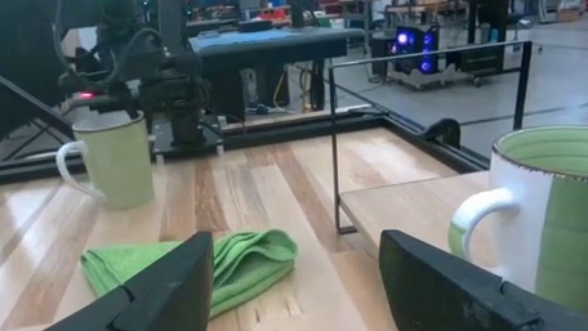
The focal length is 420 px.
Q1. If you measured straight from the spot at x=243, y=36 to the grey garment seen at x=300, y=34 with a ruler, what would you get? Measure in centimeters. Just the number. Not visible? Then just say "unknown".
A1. unknown

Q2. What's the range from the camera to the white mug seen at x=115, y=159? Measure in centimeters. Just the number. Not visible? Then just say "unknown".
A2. 54.9

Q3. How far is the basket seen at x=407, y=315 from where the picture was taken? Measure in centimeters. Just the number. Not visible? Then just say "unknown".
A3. unknown

